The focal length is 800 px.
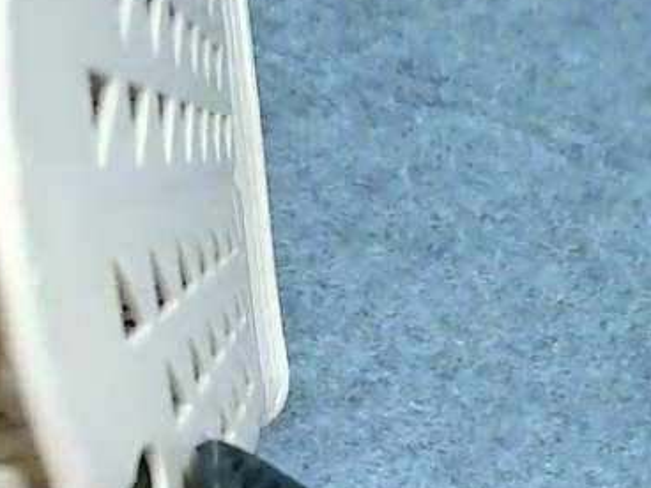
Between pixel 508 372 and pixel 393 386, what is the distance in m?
0.04

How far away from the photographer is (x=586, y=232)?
258mm

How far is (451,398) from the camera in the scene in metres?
0.26

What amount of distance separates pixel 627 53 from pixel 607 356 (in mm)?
92

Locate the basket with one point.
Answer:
[135, 227]

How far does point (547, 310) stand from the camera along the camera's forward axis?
25.9 cm

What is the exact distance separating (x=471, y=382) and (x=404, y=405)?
0.02 meters

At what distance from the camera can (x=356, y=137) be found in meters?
0.24

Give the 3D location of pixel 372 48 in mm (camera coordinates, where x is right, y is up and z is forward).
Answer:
(13, 56, 240)

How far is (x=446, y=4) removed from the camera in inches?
9.51

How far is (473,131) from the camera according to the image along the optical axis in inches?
9.75

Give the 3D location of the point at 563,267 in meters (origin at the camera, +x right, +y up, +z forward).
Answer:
(0.074, -0.008, 0.258)

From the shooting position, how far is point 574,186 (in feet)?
0.84

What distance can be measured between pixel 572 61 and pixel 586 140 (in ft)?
0.08

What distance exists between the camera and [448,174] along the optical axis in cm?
24.8
